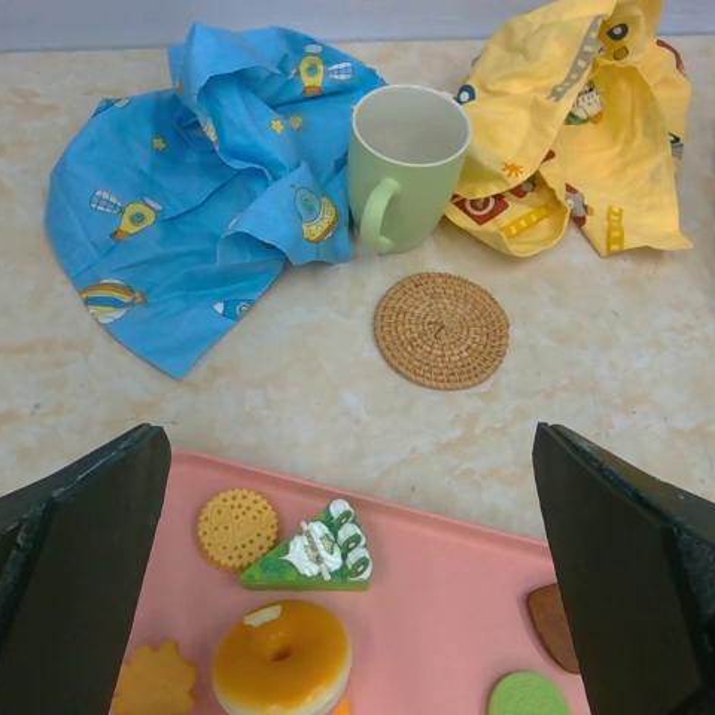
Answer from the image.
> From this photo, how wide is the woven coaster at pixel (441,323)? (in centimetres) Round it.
10 cm.
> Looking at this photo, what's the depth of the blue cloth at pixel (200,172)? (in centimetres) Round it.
50 cm.
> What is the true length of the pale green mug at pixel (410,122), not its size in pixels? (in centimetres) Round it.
12 cm.
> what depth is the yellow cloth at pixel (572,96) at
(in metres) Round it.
0.49 m.
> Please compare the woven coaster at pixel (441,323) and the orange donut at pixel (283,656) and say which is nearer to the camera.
The orange donut.
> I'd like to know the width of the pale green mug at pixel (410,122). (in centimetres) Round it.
8 cm.
